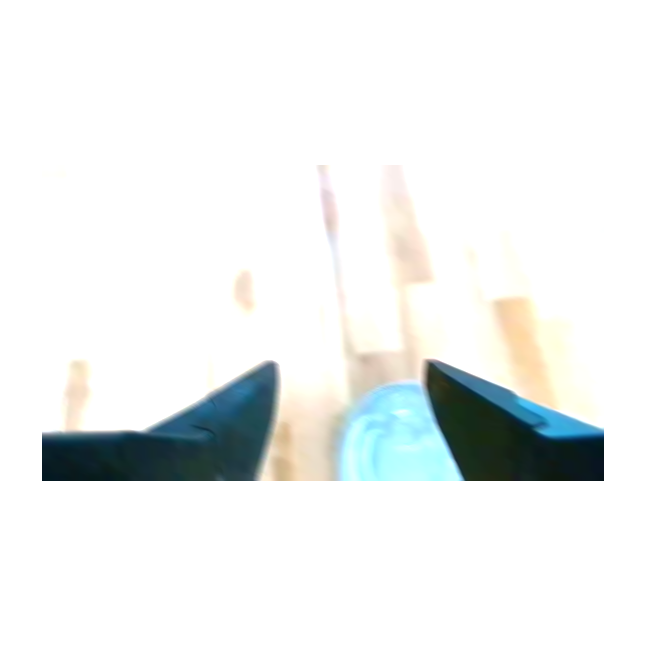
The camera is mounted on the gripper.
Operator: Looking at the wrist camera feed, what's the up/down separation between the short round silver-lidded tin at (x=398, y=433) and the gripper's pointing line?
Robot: 6 cm down
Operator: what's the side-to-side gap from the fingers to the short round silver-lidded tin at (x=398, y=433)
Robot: 3 cm right
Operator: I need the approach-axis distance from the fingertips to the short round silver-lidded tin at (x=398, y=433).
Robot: about 4 cm
